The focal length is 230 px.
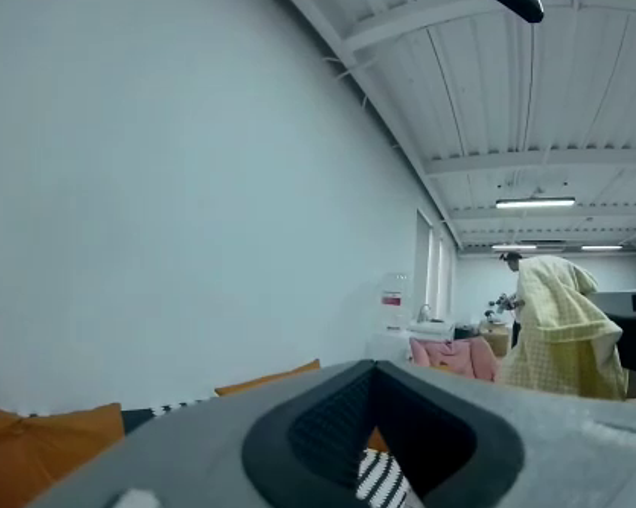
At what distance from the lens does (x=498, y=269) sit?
375.6cm

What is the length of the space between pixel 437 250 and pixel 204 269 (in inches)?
153.35

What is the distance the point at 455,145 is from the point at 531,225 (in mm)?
2736

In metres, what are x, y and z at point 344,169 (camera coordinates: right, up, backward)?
(0.173, 0.594, -1.549)

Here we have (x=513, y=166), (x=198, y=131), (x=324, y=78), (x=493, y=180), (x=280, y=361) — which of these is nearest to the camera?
(x=198, y=131)

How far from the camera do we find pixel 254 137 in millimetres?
1006

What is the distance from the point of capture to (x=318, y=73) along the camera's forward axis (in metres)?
1.31

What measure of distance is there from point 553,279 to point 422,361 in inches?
48.99

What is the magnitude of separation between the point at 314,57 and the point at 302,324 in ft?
5.53

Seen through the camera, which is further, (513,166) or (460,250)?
(460,250)

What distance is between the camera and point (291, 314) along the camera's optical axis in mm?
1176

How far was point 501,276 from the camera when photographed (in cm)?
370.4

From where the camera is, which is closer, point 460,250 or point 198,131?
point 198,131

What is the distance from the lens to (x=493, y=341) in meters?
3.36

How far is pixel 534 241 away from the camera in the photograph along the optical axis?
3.28 metres

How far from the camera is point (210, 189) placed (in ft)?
2.84

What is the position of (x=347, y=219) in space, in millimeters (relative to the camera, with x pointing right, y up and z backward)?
(202, 238, -1576)

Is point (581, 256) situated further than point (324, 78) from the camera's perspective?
Yes

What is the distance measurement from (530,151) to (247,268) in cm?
296.4

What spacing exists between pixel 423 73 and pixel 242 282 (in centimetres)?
195.4

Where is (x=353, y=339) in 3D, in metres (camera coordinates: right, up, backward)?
(0.244, -0.629, -1.606)

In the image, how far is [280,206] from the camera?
1.14 metres

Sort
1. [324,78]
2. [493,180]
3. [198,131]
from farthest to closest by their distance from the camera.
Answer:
[493,180] → [324,78] → [198,131]
